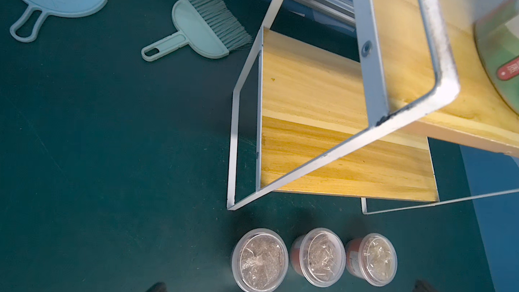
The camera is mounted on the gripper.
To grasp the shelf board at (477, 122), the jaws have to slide right.
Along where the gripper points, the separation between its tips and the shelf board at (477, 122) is 6.7 centimetres.
